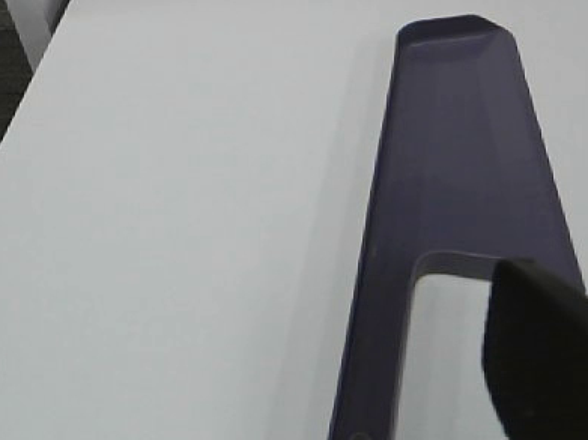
Quick sanity check: is the dustpan near (x=462, y=168) closer than 800 millimetres to the end effector tips?
a. Yes
b. No
a
